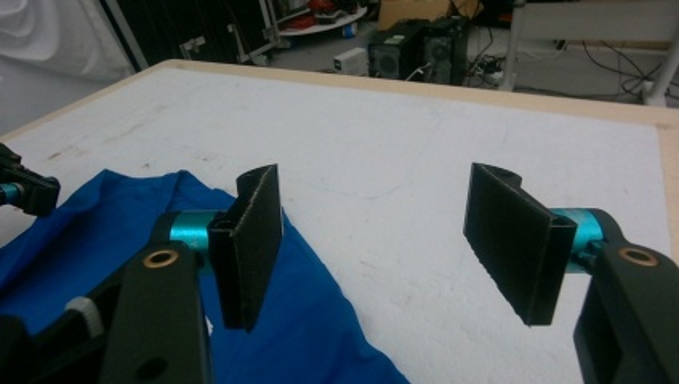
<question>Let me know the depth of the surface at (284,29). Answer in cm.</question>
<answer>I'd estimate 249.8 cm.</answer>
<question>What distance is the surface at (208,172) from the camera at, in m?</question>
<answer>About 0.385 m from the camera.</answer>
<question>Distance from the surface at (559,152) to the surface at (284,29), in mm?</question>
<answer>About 2524 mm, straight-line.</answer>
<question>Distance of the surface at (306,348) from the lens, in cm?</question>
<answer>The depth is 20.6 cm.</answer>
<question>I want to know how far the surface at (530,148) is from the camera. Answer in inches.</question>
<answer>The depth is 13.1 in.</answer>
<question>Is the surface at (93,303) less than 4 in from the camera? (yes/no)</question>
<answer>Yes.</answer>
